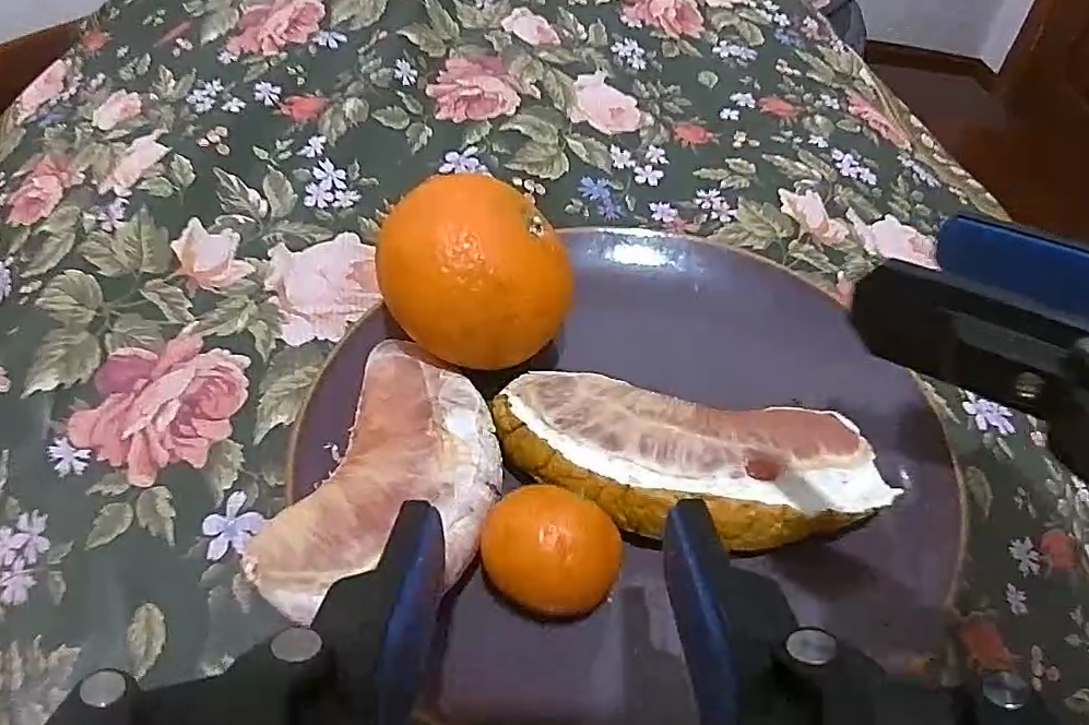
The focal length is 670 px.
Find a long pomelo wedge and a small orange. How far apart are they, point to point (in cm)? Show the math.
Long pomelo wedge: pixel (777, 475), depth ≈ 16.6 cm
Small orange: pixel (474, 273), depth ≈ 18.3 cm
Difference across the image ≈ 9.6 cm
Depth difference = 18.3 - 16.6 = 1.7 cm
Total distance = √(difference across the image² + depth difference²) = √(9.6² + 1.7²) = 9.7 cm
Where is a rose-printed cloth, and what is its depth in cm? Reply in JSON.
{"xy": [37, 495], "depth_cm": 15.0}
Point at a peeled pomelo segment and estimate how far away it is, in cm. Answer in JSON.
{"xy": [419, 440], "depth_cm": 17.2}
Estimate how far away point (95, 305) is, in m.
0.192
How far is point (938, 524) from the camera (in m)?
0.167
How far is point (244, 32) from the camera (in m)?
0.340
